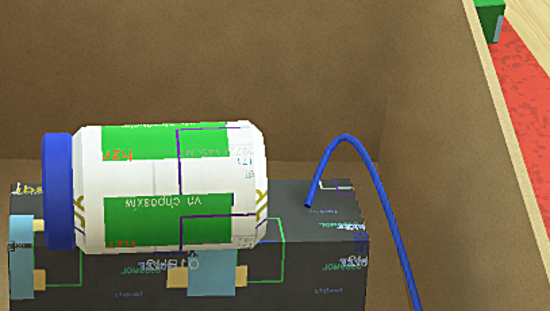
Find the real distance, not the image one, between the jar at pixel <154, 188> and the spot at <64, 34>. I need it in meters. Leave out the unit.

0.279

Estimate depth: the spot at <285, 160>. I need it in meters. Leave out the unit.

1.192

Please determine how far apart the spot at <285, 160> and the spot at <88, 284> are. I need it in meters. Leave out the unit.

0.307

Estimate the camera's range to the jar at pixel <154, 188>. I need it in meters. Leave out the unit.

0.857

